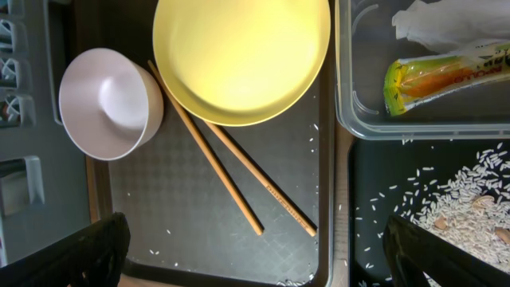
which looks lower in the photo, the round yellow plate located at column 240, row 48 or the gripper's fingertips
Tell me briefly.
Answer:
The gripper's fingertips are lower in the photo.
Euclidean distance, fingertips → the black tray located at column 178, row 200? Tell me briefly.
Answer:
9.8in, roughly.
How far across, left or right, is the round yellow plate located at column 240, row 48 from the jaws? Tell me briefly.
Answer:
For the round yellow plate: 0.6in to the left.
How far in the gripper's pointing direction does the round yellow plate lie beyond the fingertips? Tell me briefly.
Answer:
The round yellow plate: 8.7in.
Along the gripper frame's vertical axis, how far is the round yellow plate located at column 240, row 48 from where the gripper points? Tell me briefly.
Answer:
The gripper should go 1.9in up.
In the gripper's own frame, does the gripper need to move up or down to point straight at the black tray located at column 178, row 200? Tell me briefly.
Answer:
Move the gripper down.
